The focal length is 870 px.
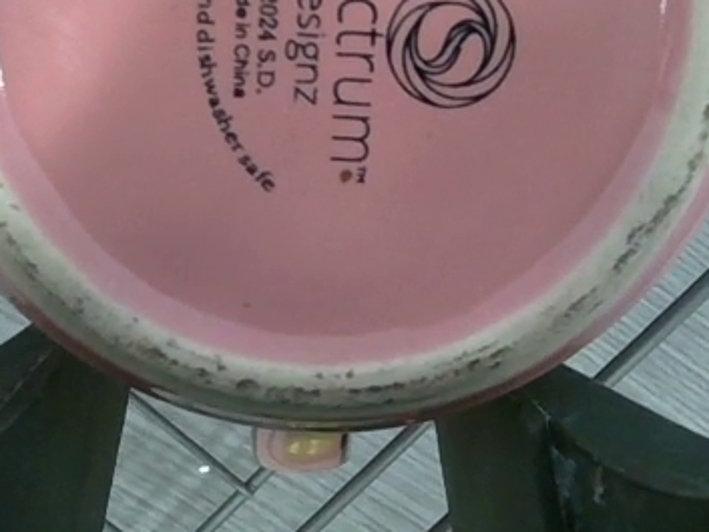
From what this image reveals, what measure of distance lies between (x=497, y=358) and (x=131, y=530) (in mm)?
187

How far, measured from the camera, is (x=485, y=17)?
81 mm

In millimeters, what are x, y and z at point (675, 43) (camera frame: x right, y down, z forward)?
(30, -21, 82)

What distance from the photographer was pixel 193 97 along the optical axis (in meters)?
0.08

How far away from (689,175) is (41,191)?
6.2cm

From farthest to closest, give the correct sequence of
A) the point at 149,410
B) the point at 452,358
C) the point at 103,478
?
1. the point at 149,410
2. the point at 103,478
3. the point at 452,358

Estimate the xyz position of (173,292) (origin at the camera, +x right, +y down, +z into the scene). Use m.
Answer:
(-0.018, 0.003, 0.085)

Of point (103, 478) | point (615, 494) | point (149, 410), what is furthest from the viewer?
point (149, 410)

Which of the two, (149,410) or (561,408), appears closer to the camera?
(561,408)

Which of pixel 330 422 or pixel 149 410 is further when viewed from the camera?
pixel 149 410

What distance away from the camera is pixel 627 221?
86 mm

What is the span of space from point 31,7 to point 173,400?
0.04 meters

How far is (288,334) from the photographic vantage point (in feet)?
0.28

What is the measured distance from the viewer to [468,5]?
8.1 cm

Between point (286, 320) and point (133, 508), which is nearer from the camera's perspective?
point (286, 320)

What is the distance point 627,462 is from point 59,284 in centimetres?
5.4

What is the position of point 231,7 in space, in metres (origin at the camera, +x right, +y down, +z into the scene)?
(-0.012, -0.024, 0.079)

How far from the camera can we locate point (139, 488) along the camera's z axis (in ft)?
0.80

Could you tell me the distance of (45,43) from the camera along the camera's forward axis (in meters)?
0.08

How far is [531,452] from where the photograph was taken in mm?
90

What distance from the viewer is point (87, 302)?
0.272ft
